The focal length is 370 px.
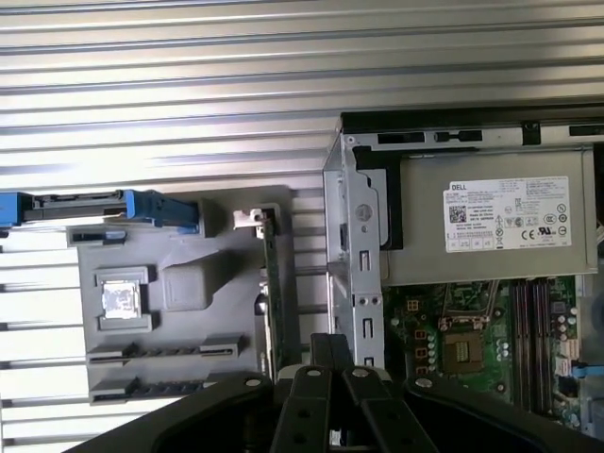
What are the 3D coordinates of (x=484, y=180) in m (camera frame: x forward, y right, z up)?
(0.224, 0.110, 0.030)

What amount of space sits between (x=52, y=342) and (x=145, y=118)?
9.80 inches

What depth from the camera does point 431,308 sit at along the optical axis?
0.37 m

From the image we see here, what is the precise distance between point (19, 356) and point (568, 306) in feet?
1.84

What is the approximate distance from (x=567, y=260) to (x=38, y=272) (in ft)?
1.51

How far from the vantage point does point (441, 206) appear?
0.22m

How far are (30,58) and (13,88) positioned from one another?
1.40 inches

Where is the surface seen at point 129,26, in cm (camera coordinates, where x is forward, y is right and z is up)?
(37.7, -17.6, 20.7)

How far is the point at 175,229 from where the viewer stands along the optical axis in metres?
0.37

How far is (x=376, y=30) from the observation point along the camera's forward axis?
0.38m

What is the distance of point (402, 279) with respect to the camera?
224 millimetres

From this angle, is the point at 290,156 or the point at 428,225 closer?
the point at 428,225

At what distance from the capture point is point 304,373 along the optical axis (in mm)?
114

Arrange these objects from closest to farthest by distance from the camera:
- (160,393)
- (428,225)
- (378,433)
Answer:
(378,433), (428,225), (160,393)

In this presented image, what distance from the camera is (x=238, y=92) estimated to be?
37.8cm

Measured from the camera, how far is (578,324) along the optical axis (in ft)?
1.24

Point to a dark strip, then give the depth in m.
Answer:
(159, 387), 0.372 m

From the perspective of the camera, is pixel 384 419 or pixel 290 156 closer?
pixel 384 419
